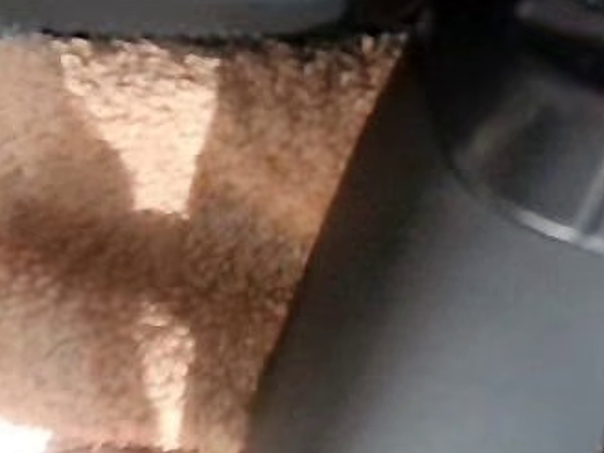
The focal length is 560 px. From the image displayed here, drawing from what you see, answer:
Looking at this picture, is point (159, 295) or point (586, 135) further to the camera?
point (159, 295)

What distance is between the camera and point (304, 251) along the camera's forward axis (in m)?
0.073

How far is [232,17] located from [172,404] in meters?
0.050

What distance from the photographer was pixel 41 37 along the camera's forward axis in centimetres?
7.1

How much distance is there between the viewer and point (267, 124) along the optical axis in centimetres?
7.0

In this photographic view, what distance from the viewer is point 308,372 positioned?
2.43 inches

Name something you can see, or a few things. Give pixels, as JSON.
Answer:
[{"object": "cloth", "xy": [28, 256]}]

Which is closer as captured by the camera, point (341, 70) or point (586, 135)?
point (586, 135)

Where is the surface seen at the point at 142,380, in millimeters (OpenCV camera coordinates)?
(-21, 21, 74)

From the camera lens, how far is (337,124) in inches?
2.74

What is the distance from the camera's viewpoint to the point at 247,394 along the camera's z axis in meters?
0.076

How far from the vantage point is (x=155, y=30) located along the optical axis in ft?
0.207

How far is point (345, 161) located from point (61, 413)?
0.050 meters

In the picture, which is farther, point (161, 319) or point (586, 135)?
point (161, 319)

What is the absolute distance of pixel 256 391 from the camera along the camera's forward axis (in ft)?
0.233

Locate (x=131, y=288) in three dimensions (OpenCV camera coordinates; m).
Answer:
(-0.023, 0.008, 0.073)

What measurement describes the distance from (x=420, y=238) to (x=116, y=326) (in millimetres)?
42
